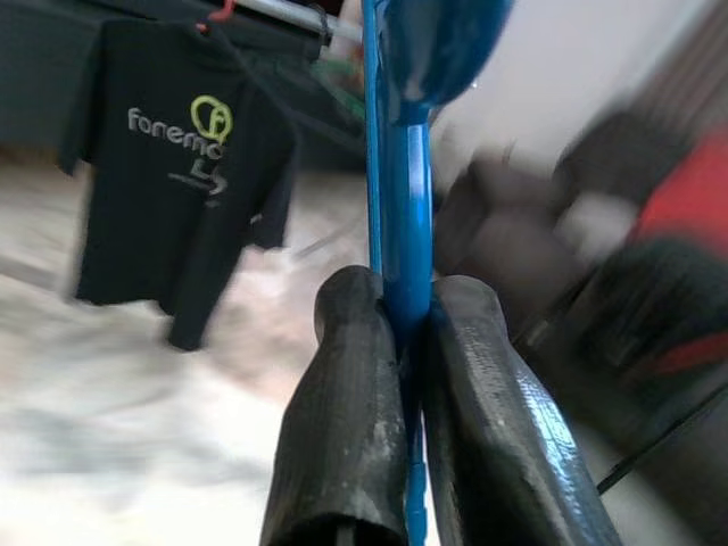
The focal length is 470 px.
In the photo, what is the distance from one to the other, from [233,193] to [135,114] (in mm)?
200

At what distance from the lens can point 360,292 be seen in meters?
0.087

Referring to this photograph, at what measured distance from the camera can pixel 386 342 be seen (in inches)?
2.91

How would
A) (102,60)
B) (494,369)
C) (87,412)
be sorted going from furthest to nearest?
(87,412) > (102,60) > (494,369)

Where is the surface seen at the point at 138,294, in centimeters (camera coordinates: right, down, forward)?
(-47.7, 4.5, 96.8)

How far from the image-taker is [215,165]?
0.810 metres

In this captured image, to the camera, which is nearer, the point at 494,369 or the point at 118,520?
the point at 494,369

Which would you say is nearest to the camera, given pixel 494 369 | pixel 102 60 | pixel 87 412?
pixel 494 369

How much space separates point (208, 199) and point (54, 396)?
515 mm

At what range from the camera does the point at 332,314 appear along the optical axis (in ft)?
0.272

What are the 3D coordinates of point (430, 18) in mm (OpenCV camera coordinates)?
(9, -35, 64)

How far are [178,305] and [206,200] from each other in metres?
0.223

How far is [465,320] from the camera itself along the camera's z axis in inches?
2.98

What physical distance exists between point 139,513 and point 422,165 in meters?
0.985

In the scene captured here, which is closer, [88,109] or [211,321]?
[88,109]

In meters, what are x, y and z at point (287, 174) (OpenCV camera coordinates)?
(-0.138, -0.171, 0.809)

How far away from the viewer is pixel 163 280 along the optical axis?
936 mm

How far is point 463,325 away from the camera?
7.4 centimetres

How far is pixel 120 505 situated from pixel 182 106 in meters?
0.715

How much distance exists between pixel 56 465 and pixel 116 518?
148 mm

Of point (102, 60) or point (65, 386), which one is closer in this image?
point (102, 60)

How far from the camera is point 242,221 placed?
85.7 cm

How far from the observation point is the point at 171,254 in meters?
0.907
